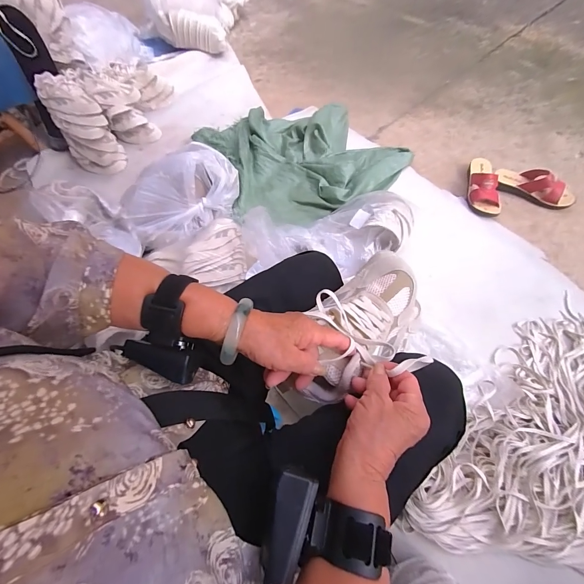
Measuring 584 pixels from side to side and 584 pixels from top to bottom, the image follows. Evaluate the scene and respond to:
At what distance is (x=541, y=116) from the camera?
1121 millimetres

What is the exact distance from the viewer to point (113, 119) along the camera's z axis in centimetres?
125.6

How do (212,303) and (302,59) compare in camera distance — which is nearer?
(212,303)

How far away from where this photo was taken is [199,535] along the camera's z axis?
205 mm

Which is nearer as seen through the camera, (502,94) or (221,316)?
(221,316)

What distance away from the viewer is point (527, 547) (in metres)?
0.565

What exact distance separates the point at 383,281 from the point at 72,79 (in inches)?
54.35

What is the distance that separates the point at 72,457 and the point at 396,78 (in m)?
1.602

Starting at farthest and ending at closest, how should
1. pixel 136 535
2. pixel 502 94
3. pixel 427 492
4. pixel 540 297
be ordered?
pixel 502 94 → pixel 540 297 → pixel 427 492 → pixel 136 535

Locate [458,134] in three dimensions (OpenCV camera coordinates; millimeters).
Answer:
(628, -593, 1123)

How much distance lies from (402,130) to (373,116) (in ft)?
0.420

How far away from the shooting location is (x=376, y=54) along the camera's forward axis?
1366 mm

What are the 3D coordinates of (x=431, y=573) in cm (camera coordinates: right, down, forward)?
(23.1, 46.5, 50.1)

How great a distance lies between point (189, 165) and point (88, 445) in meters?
0.753

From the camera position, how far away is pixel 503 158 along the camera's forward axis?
101.9 centimetres

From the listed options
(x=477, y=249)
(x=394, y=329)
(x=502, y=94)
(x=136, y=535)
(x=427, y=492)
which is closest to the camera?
(x=136, y=535)

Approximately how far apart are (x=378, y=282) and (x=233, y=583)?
0.320 metres

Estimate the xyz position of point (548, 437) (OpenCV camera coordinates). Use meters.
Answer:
(0.524, 0.296, 0.612)

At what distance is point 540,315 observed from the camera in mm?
778

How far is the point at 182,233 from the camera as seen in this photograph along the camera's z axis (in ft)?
2.967

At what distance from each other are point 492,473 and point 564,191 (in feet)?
2.704

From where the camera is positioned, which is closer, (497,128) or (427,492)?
(427,492)

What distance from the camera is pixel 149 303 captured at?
269 mm
